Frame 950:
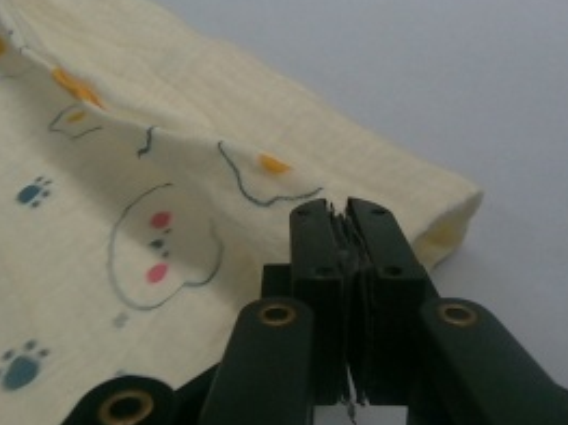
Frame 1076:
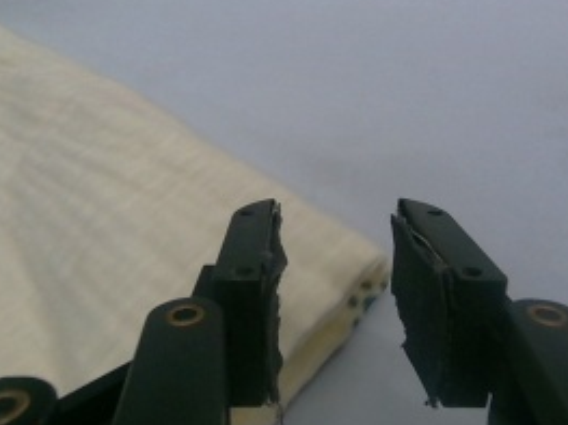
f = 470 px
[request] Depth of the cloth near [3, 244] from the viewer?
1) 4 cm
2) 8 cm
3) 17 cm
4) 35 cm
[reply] 3
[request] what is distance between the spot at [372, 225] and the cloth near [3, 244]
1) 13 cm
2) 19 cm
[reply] 1
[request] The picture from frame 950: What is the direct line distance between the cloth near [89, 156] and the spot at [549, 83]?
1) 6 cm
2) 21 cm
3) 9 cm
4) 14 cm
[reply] 2
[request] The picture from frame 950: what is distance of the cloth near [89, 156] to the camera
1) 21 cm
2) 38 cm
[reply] 1
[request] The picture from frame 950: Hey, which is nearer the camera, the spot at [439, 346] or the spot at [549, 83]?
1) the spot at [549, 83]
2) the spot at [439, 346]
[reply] 2
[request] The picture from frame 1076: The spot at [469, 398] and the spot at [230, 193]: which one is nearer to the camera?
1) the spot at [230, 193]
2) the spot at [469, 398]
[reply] 2
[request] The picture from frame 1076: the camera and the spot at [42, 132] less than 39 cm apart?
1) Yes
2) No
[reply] 1
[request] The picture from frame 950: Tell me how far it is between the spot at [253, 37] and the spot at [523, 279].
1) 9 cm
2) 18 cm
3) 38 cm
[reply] 2
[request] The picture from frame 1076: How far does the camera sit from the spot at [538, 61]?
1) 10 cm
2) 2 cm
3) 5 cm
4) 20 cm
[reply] 4
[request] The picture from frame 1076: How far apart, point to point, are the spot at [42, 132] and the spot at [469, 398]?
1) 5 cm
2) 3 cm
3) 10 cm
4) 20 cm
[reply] 4
